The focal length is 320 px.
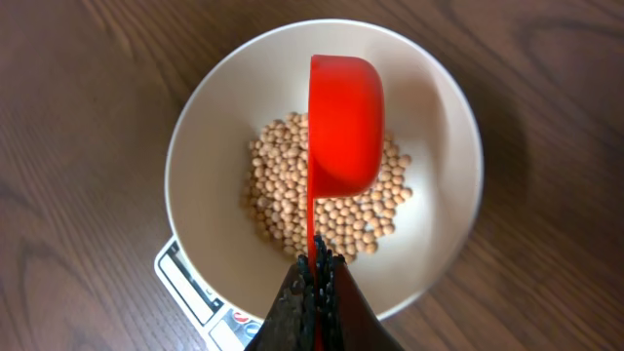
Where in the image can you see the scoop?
(343,116)

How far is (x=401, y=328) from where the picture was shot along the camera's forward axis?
230 millimetres

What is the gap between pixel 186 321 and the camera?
265 millimetres

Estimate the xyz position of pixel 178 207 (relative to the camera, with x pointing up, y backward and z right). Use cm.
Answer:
(-1.9, -18.1, -7.5)

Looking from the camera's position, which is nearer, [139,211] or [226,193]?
[226,193]

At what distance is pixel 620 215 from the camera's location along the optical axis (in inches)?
8.47

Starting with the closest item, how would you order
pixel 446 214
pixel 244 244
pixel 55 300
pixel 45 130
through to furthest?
pixel 446 214 < pixel 244 244 < pixel 55 300 < pixel 45 130

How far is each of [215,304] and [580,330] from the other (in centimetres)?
25.5

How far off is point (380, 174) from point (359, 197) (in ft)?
0.07

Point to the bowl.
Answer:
(215, 127)

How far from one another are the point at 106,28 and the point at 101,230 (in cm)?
23.0

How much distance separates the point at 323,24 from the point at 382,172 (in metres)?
0.10

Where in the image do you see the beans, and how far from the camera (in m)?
(283, 185), 0.225 m

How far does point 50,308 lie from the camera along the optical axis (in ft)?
0.97

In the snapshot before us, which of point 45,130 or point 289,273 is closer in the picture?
point 289,273

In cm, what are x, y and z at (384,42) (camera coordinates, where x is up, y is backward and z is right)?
(7.1, -17.1, 4.1)

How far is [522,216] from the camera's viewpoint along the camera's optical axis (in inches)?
8.97

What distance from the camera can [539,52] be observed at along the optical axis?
25.1cm

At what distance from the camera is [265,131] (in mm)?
235

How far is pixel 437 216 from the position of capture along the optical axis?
0.17m
